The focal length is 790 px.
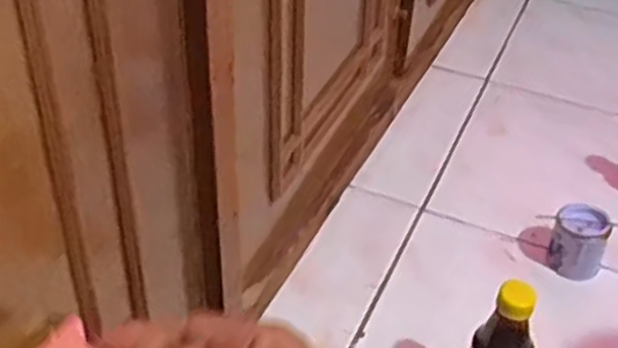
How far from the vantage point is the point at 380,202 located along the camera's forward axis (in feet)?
3.017

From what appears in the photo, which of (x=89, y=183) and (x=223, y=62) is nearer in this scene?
(x=89, y=183)

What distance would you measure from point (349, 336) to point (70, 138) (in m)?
0.416

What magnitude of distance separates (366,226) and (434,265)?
91 mm

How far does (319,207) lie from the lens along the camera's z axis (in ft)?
2.748

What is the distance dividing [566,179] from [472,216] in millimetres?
162

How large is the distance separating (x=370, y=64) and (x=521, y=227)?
0.263 m

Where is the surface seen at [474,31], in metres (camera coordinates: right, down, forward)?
(0.267, -0.228, 1.252)

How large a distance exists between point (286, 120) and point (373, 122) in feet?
0.865

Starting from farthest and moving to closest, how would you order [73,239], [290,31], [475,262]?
[475,262] → [290,31] → [73,239]

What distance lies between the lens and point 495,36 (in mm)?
1226

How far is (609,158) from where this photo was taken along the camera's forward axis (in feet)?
3.241

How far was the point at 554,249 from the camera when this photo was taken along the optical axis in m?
0.819

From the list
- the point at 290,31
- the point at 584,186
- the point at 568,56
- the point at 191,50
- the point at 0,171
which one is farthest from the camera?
the point at 568,56

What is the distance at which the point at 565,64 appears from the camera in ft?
3.664

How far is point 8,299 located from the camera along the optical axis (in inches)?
16.90

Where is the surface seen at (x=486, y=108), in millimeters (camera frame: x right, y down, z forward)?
(242, -89, 1066)

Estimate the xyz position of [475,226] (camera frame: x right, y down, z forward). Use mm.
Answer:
(184, 58, 865)

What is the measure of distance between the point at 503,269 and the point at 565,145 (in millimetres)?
282

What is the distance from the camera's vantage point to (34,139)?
1.357 ft

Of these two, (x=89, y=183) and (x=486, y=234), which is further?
(x=486, y=234)

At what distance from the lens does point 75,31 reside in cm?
41.8

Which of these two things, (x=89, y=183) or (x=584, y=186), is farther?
(x=584, y=186)
